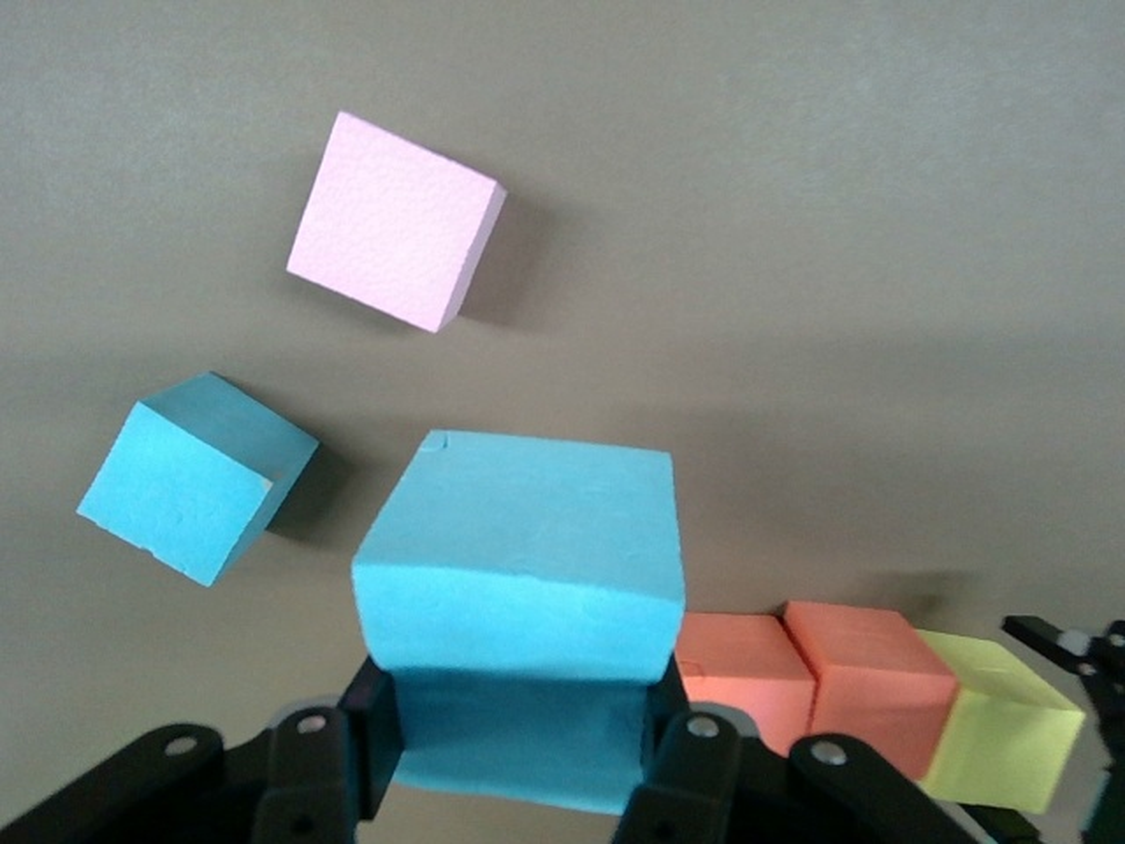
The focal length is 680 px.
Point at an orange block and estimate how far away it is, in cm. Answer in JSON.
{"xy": [885, 693], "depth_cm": 31.4}
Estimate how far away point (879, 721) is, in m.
0.318
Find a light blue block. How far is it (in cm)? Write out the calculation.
Position in the image: (517, 554)
Edge pixels: (360, 548), (681, 564)
Size in the image = sqrt((681 - 360)^2 + (564 - 548)^2) = 321 px
Actual size ≈ 6.1 cm
Depth = focal length * actual size / size in the image = 680 * 6.1 / 321 = 12.9 cm
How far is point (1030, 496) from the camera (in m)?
0.351
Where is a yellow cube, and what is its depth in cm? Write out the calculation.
Position in the image: (1009, 734)
Edge pixels: (983, 803), (1005, 649)
Size in the image = sqrt((1005 - 983)^2 + (803 - 649)^2) = 156 px
Actual size ≈ 8.0 cm
Depth = focal length * actual size / size in the image = 680 * 8.0 / 156 = 34.9 cm
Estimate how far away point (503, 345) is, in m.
0.322
